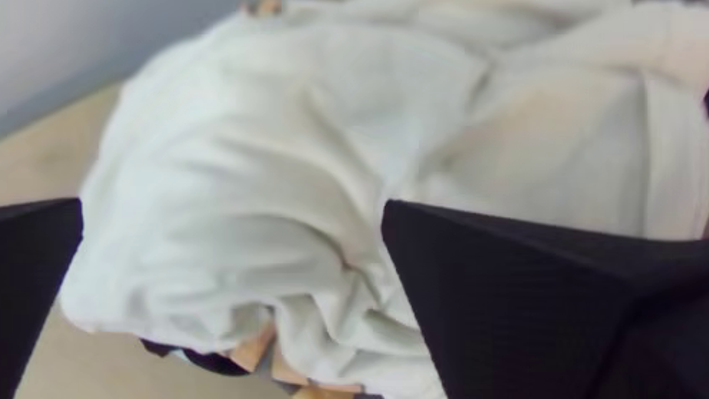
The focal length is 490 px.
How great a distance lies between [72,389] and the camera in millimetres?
280

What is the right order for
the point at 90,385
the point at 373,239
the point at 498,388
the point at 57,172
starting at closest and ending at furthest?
the point at 498,388 → the point at 373,239 → the point at 90,385 → the point at 57,172

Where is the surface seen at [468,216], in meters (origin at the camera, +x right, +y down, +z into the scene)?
(0.020, 0.004, 0.087)

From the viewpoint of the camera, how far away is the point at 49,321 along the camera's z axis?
11.46 inches

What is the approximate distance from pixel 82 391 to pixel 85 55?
0.919 ft

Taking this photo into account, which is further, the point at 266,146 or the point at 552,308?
the point at 266,146

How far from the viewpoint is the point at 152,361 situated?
288mm

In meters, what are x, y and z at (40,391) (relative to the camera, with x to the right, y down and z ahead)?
(-0.205, 0.150, 0.278)

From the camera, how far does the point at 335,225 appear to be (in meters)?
0.164

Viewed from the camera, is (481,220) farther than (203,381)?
No

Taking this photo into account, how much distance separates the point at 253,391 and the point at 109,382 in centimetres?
9.7

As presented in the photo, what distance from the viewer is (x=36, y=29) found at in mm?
311

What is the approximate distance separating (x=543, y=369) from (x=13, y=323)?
0.278 ft

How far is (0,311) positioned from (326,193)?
11.4cm

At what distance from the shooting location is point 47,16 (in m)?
0.307

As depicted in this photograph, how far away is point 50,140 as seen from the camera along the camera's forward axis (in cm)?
33.0

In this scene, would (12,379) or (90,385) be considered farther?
(90,385)

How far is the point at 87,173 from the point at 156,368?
0.498 feet

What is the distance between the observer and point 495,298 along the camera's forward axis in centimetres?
7.6

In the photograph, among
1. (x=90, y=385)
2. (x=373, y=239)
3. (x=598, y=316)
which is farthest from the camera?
(x=90, y=385)

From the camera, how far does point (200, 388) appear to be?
284mm

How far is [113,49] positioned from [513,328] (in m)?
0.413

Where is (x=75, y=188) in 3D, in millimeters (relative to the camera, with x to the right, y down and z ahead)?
(-202, -1, 319)
